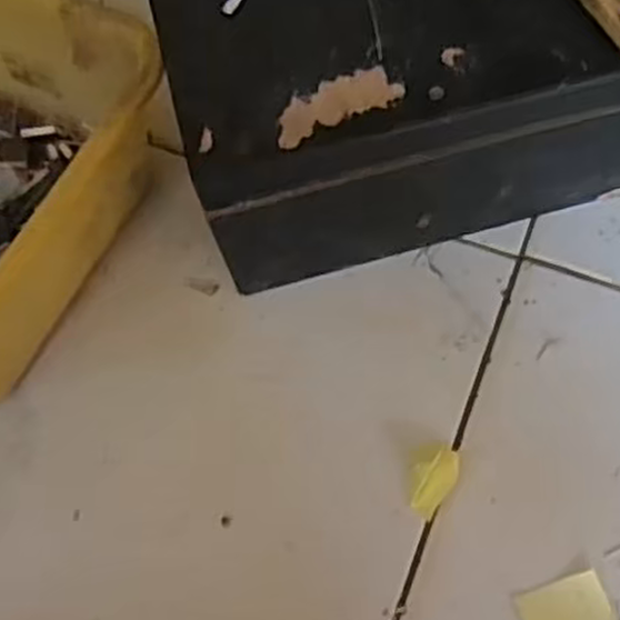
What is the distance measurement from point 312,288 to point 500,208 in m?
0.135

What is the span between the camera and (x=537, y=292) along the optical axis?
546 mm

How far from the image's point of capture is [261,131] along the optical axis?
18.07 inches

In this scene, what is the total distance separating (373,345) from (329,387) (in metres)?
0.041

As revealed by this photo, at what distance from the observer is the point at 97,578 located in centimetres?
50.7

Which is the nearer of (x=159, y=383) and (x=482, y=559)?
(x=482, y=559)

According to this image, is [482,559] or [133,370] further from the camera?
[133,370]

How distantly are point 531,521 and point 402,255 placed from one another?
7.86 inches

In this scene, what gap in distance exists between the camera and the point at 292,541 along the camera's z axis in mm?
501

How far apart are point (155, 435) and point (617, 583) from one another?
11.83 inches

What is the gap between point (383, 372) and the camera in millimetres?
535

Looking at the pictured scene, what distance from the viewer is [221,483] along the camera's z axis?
1.710 ft

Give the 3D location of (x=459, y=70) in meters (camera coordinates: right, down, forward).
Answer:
(0.083, -0.130, 0.461)

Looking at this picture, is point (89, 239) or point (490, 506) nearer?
point (490, 506)

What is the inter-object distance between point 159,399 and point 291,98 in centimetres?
21.2

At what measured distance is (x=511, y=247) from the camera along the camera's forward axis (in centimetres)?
56.1

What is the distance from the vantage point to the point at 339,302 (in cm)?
55.9

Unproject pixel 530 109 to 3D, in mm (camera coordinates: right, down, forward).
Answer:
(123, -109, 458)

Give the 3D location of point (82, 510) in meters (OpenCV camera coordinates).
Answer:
(-0.139, 0.125, 0.522)

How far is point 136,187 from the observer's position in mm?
573

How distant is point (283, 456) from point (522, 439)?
0.494 ft
